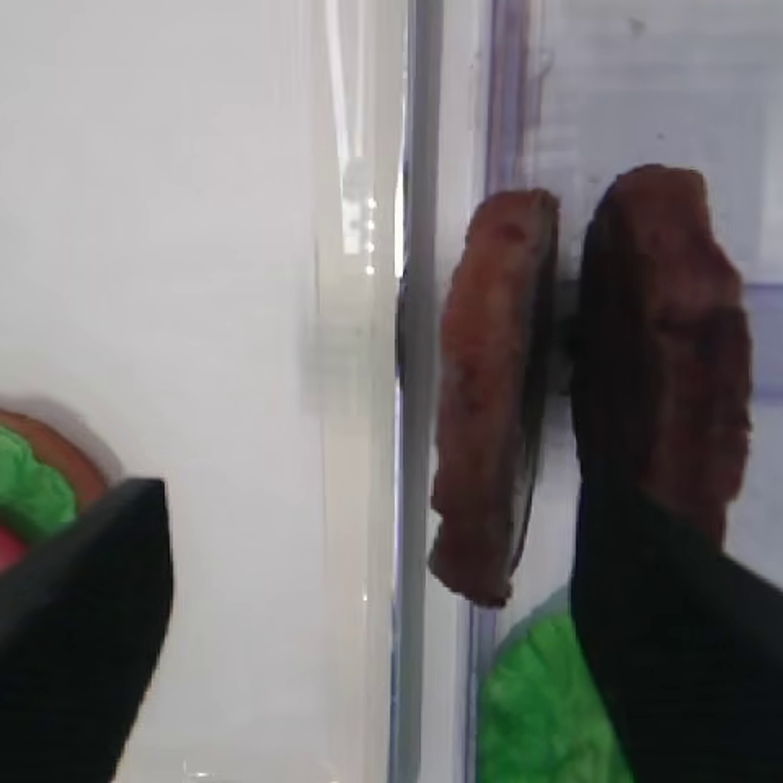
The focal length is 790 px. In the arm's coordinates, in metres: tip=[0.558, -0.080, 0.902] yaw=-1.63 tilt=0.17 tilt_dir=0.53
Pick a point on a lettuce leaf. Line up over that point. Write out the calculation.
Lettuce leaf: pixel (547, 702)
Spot straight below the gripper: (406, 363)
Error right in the image ~ 0.044 m
Error up in the image ~ -0.097 m
Image right, in the arm's axes = (cos(yaw), sin(yaw)) = (cos(-1.63), sin(-1.63)) = (-0.059, -0.998)
Image up, in the arm's axes = (-sin(yaw), cos(yaw)) = (0.998, -0.059)
Move = error right * image right + error up * image up = 0.044 * (-0.059, -0.998) + (-0.097) * (0.998, -0.059) = (-0.099, -0.038) m
Target = tip + move = (0.558, -0.080) + (-0.099, -0.038) = (0.459, -0.118) m
Length of the move = sqrt((-0.099)**2 + (-0.038)**2) = 0.106 m
Lined up already (within 0.02 m)? 0.106 >= 0.02, so no
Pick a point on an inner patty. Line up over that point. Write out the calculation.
Inner patty: pixel (495, 393)
Spot straight below the gripper: (406, 363)
Error right in the image ~ 0.020 m
Error up in the image ~ 0.015 m (as if seen from straight overhead; perspective puts the point's pixel below the landing spot)
Image right, in the arm's axes = (cos(yaw), sin(yaw)) = (cos(-1.63), sin(-1.63)) = (-0.059, -0.998)
Image up, in the arm's axes = (-sin(yaw), cos(yaw)) = (0.998, -0.059)
Move = error right * image right + error up * image up = 0.020 * (-0.059, -0.998) + 0.015 * (0.998, -0.059) = (0.014, -0.021) m
Target = tip + move = (0.558, -0.080) + (0.014, -0.021) = (0.572, -0.101) m
Length of the move = sqrt(0.014**2 + (-0.021)**2) = 0.025 m
Lined up already (within 0.02 m)? 0.025 >= 0.02, so no
